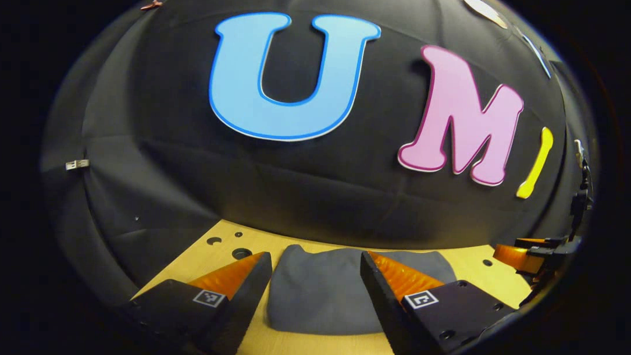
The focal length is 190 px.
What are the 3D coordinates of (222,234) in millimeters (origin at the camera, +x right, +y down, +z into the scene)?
(-280, 195, 488)

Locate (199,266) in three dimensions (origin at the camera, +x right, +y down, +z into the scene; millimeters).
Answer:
(-286, 250, 345)

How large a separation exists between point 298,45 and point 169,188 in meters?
0.535

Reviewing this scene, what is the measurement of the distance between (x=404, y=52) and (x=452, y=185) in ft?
1.118

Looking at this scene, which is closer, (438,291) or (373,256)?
(438,291)

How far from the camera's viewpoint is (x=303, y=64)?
271 millimetres

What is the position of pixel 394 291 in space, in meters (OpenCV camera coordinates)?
(0.044, 0.073, 0.079)

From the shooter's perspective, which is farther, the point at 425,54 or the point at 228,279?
the point at 425,54

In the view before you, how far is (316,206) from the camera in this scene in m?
0.421

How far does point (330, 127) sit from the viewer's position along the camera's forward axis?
31.9cm

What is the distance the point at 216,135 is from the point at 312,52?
0.879ft

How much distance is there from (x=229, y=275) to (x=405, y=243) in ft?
1.669

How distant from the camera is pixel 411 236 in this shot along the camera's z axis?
1.465 ft

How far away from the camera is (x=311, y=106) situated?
0.997 ft

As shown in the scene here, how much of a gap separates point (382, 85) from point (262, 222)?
0.460 metres

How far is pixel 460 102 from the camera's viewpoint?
25.3 centimetres

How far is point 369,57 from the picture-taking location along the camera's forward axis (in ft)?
0.840

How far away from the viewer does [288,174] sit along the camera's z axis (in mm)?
381

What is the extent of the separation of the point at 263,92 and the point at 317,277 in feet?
1.517

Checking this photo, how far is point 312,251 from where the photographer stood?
1.591ft

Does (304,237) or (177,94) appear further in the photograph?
(304,237)

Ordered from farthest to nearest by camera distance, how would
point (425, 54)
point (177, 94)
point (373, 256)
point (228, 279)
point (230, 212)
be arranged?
1. point (230, 212)
2. point (177, 94)
3. point (425, 54)
4. point (373, 256)
5. point (228, 279)

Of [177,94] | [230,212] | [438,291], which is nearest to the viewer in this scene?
[438,291]
